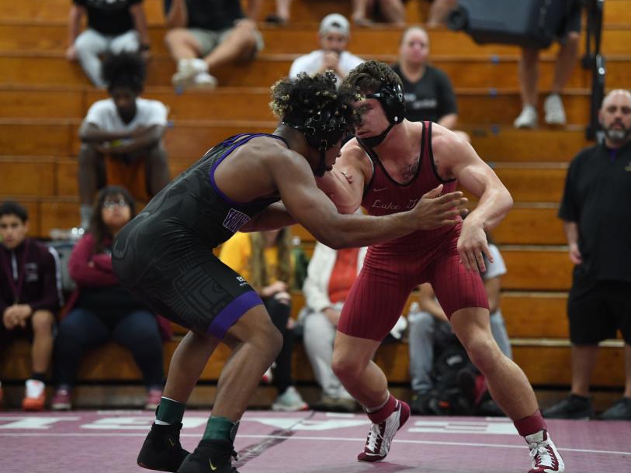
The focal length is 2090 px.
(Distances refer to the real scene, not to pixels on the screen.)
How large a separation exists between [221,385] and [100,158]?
316 inches

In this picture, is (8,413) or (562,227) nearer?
(8,413)

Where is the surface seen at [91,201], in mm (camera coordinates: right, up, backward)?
(-1575, 243, -14717)

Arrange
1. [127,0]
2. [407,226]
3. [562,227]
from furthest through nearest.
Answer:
[127,0]
[562,227]
[407,226]

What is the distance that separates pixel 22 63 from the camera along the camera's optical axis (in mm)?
18574

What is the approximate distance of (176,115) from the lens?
17.3m

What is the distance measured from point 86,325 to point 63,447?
3.86 metres

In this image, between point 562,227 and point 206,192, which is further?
point 562,227

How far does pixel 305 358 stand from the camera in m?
13.6

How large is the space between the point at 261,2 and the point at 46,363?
22.7 ft

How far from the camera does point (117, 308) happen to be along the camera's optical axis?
1330cm

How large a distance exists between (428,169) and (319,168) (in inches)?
39.8

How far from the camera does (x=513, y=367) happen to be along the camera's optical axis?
26.6 feet

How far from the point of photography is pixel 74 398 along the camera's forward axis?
13.5 metres

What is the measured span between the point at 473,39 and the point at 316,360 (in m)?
3.56

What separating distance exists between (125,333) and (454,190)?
414 centimetres

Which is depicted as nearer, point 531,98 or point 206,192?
point 206,192

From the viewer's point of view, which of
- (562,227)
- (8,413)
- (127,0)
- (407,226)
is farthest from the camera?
(127,0)

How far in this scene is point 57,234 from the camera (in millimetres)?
14944

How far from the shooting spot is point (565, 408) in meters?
12.5

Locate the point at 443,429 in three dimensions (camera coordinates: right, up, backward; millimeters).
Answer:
(681, -1026, -11106)

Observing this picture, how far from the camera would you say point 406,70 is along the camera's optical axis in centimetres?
1571

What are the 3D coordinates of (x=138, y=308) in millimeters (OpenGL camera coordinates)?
(-1132, -459, -13363)
